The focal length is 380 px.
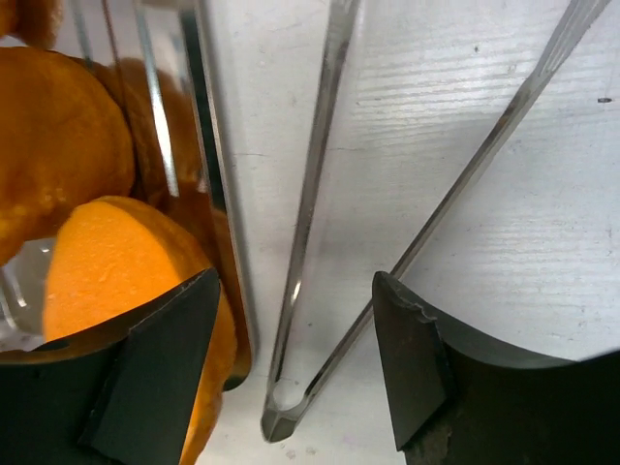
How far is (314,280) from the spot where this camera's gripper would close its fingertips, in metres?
0.06

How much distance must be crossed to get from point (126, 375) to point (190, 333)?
0.135 ft

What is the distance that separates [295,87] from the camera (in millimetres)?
183

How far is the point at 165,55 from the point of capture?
201mm

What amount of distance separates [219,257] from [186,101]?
8.8 cm

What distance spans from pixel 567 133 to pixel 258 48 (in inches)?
5.58

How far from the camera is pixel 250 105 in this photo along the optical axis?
194mm

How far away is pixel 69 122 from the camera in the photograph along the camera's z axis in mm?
191

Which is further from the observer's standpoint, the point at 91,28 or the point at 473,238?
the point at 91,28

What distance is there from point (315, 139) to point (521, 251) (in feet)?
0.35

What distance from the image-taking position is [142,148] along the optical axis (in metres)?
0.22

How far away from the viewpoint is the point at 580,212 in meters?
0.15

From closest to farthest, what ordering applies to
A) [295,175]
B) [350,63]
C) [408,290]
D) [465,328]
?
[465,328]
[408,290]
[350,63]
[295,175]

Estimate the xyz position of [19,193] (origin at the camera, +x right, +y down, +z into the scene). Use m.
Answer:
(-0.137, -0.021, 0.177)

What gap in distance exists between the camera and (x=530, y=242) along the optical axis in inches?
6.43

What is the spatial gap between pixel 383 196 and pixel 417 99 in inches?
1.79

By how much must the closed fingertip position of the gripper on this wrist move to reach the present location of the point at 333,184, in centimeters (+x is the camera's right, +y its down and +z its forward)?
(1.8, -4.3, 3.9)

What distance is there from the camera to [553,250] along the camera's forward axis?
0.527 feet

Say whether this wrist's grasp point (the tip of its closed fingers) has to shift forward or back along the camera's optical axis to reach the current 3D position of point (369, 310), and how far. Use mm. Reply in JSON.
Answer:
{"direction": "forward", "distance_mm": 50}

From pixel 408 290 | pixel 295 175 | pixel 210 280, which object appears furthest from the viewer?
pixel 295 175

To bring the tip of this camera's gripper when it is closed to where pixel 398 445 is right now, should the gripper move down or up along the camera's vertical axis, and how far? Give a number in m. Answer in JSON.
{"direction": "down", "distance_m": 0.045}

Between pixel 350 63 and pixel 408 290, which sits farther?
pixel 350 63

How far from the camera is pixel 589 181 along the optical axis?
150mm

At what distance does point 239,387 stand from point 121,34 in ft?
0.73

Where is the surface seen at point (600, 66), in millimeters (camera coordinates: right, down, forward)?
(108, -64, 140)

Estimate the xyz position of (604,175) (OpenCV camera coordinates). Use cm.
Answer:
(11.6, -2.5, 14.8)

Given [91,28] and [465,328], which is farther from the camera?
[91,28]
